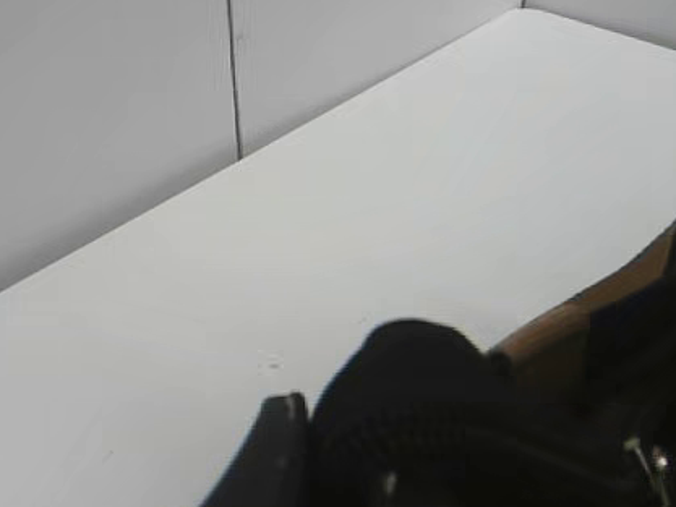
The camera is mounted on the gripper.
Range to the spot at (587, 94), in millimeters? 693 millimeters
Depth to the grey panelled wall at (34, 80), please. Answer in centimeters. 46.6 centimeters
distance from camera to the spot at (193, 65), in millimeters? 555 millimeters
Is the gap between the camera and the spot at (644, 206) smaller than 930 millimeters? yes
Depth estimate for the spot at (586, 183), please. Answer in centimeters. 58.7 centimeters
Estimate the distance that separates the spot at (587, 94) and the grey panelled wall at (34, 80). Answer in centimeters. 45.5 centimeters
